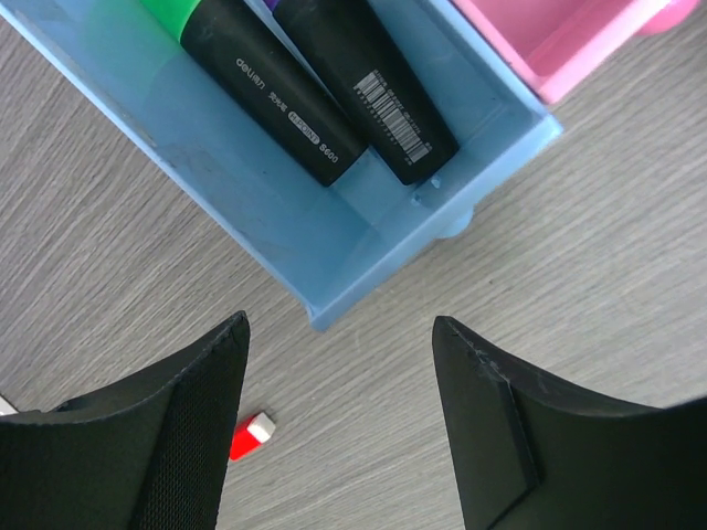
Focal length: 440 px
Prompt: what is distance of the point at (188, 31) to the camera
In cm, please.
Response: 14.6

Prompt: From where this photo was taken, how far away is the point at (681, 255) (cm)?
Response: 15.8

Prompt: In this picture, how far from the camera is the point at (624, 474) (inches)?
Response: 2.1

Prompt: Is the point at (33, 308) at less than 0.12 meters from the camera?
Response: No

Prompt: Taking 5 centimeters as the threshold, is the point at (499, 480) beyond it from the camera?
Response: Yes

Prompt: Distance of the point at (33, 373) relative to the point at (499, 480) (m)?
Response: 0.282

